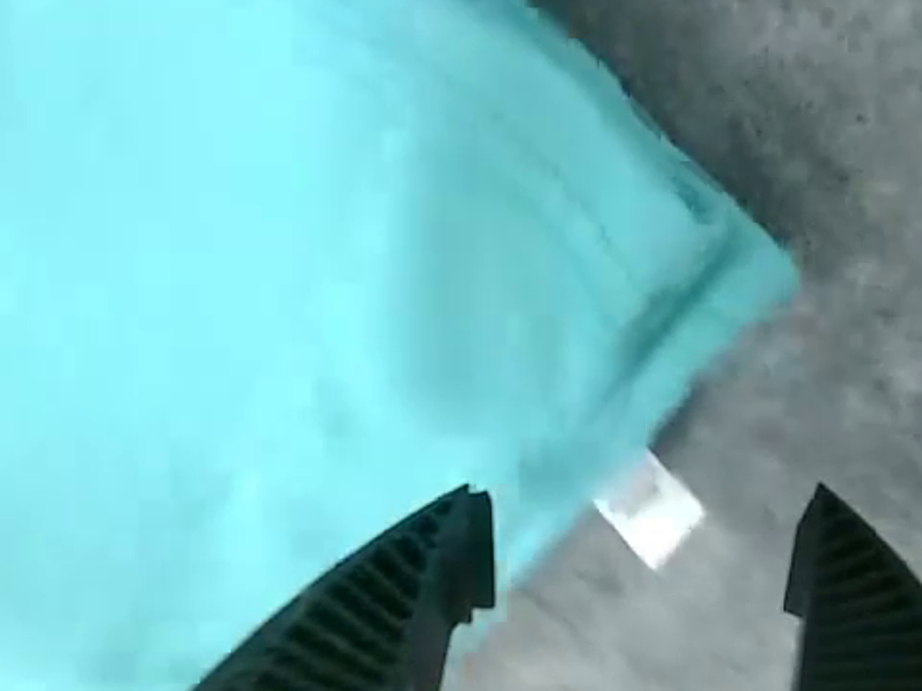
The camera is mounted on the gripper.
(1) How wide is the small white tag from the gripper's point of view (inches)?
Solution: 0.6 in
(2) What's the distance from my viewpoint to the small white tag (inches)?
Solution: 5.9 in
